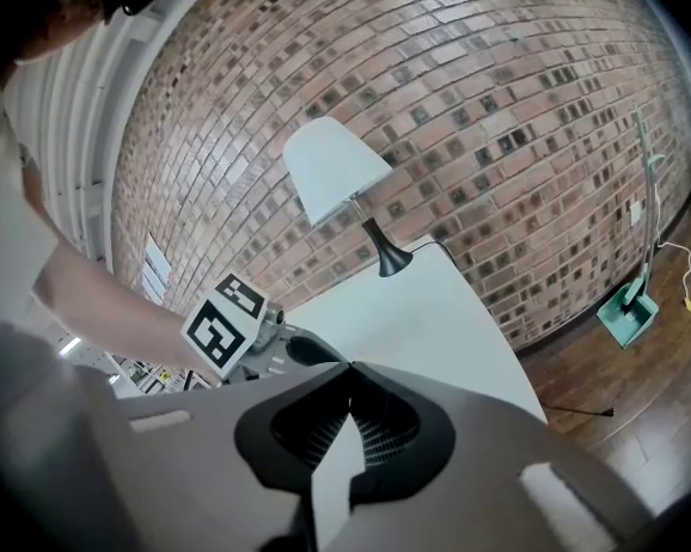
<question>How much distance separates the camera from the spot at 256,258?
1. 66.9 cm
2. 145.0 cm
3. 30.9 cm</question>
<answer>1</answer>
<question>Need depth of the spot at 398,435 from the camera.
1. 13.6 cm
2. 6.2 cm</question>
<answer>2</answer>
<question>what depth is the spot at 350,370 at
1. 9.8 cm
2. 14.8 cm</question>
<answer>1</answer>
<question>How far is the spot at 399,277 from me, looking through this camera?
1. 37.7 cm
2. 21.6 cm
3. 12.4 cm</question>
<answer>1</answer>
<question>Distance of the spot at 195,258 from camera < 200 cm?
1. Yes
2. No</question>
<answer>1</answer>
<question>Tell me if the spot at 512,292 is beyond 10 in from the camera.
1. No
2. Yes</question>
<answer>2</answer>
